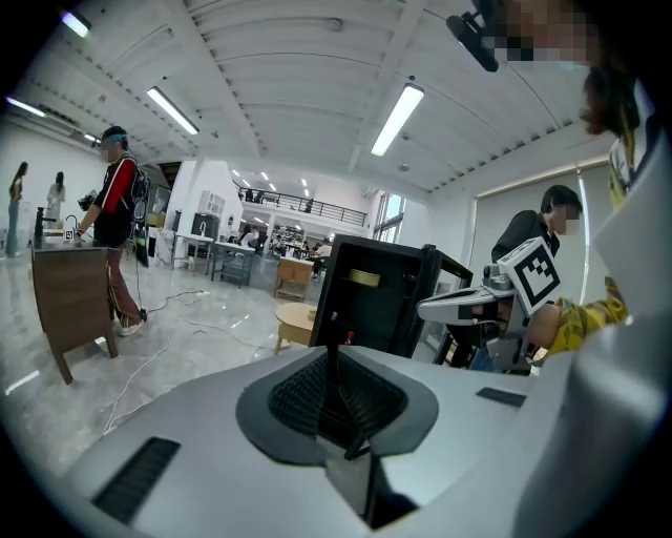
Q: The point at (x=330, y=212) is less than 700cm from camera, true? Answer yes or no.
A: Yes
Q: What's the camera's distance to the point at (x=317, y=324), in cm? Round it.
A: Approx. 66cm
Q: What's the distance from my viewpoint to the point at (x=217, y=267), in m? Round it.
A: Approx. 3.16m
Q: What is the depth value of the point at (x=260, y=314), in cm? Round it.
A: Approx. 200cm
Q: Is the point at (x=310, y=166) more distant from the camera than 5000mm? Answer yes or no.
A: No
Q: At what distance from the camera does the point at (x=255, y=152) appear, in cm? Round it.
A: Approx. 265cm
